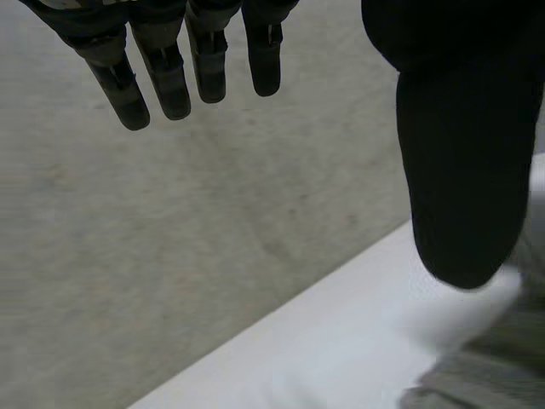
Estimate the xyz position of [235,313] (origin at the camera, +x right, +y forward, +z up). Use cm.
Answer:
(-7.1, 62.6, -20.0)

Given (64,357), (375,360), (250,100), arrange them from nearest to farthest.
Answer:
(375,360) → (64,357) → (250,100)

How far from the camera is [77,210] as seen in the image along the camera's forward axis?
564mm

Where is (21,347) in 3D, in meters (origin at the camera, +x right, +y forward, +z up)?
(-0.397, 0.523, -0.221)

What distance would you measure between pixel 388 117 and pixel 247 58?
0.348 meters

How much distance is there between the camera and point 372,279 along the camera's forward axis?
1.865ft

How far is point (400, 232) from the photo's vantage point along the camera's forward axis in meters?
0.722

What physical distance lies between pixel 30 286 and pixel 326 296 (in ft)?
1.608

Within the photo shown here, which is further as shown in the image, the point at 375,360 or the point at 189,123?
the point at 189,123

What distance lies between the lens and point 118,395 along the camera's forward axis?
556mm

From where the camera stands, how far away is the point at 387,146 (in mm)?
765

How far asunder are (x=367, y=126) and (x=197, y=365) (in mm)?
598

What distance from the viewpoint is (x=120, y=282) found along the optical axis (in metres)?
0.573

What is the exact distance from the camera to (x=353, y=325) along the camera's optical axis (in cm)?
45.8

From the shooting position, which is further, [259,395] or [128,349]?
[128,349]

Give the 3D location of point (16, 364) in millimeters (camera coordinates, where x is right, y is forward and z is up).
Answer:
(-401, 519, -246)

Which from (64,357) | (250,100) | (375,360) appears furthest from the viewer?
(250,100)

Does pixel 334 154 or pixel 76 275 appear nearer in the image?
pixel 76 275

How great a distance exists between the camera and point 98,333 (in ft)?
1.822

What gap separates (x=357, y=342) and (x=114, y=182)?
46.9cm

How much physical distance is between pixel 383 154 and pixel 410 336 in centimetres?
47.1

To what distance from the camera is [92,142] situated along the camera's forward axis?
1.901 ft

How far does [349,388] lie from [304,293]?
0.312 metres
